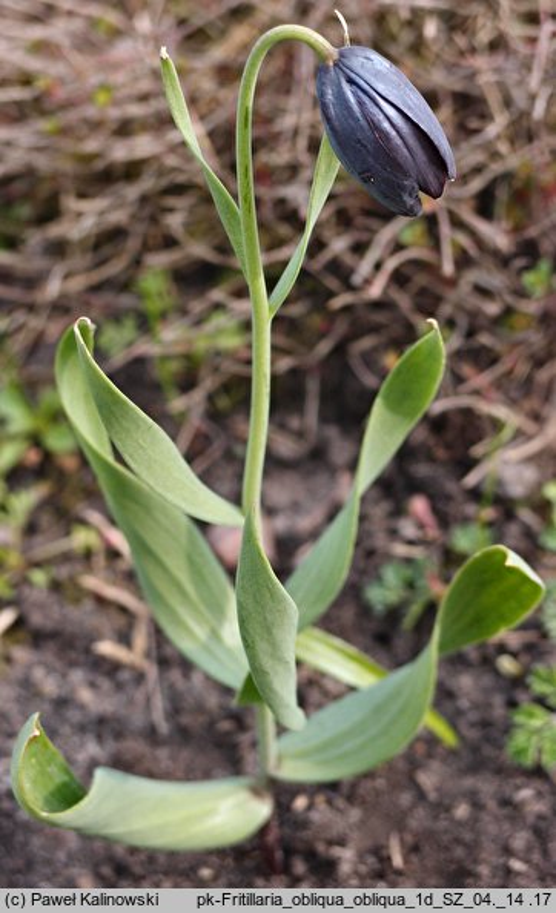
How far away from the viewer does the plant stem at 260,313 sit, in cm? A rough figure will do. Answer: Roughly 36 centimeters from the viewpoint.
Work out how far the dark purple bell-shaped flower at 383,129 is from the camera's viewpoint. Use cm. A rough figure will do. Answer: Approximately 33 centimeters.
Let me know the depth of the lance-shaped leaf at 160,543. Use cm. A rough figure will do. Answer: I'd say 41 centimeters.
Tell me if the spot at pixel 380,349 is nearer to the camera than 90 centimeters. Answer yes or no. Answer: yes
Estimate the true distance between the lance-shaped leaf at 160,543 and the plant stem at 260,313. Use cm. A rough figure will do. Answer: The distance is about 7 centimeters.
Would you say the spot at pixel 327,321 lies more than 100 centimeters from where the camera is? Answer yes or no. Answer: no
